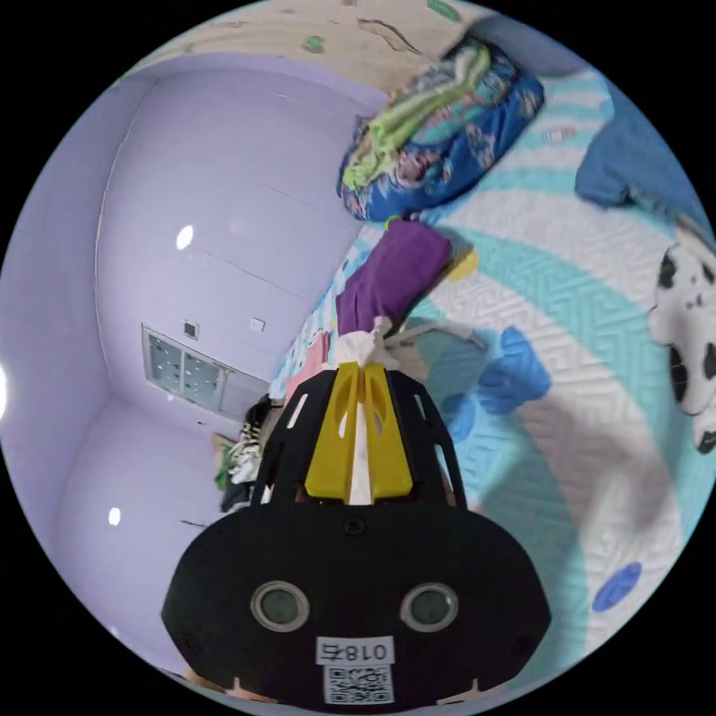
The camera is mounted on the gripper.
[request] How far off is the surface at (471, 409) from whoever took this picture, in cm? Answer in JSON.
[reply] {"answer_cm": 18}
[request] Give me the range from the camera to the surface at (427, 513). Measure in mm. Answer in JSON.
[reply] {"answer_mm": 47}
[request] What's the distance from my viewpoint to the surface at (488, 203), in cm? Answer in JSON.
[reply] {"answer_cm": 25}
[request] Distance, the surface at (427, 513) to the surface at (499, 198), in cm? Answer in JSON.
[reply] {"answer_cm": 42}
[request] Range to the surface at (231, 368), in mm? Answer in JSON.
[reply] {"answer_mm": 1581}
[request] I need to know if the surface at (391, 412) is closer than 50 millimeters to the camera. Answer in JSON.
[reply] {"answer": false}
